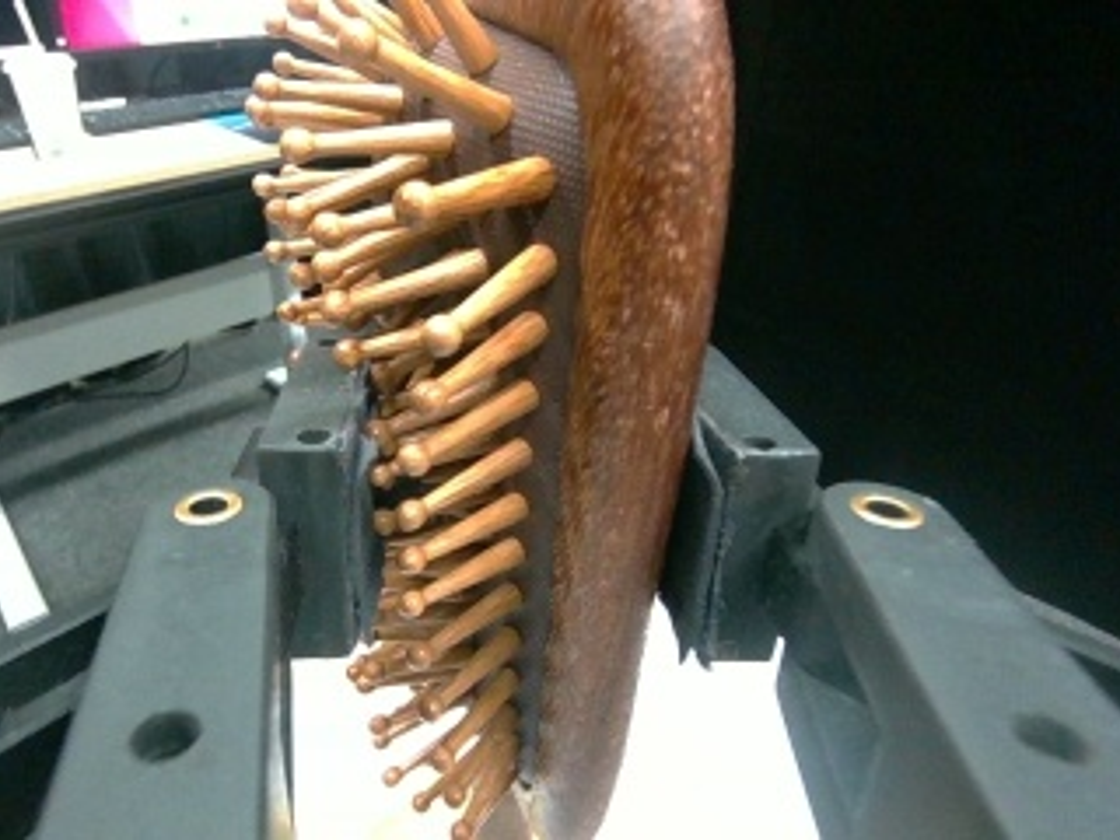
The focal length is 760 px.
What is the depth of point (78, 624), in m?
0.07
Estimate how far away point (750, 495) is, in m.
0.08
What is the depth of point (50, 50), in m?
1.32
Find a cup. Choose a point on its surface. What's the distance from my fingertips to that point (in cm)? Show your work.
Where the fingertips would meet: pixel (522, 433), depth ≈ 11.2 cm
Cup: pixel (40, 71), depth ≈ 103.3 cm
Ahead = object depth - fingertip depth = 103.3 - 11.2 = 92.1 cm
Right of the fingertips ≈ -57.9 cm
Down from the fingertips ≈ -48.0 cm
Straight-line distance = √(ahead² + right² + down²) = √(92.1² + (-57.9)² + (-48.0)²) = 118.9 cm
